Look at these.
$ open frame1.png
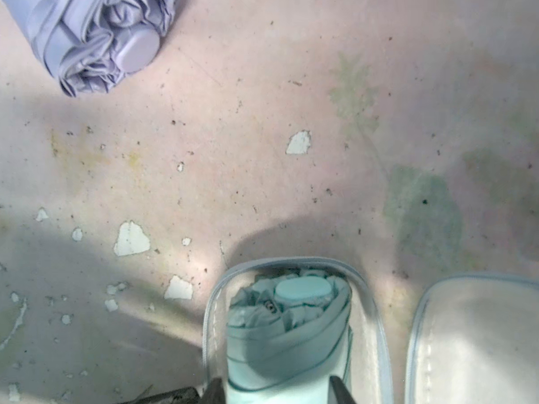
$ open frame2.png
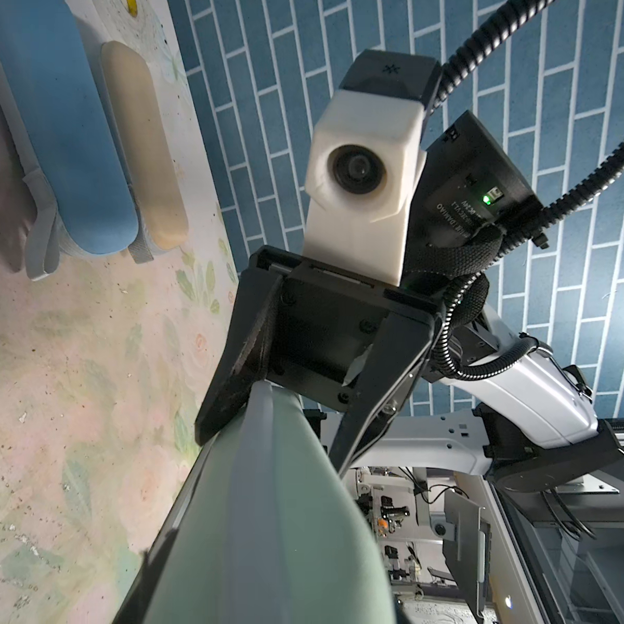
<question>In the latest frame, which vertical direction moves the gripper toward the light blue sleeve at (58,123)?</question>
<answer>up</answer>
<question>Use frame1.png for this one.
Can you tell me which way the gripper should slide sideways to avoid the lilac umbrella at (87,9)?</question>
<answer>right</answer>
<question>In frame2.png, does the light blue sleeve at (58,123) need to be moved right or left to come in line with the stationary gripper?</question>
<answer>right</answer>
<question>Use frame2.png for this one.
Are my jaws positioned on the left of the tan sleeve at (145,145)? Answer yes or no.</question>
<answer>No</answer>
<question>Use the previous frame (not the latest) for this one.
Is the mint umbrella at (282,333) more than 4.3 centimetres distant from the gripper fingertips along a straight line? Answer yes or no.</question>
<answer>No</answer>
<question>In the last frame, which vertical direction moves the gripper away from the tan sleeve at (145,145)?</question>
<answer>down</answer>
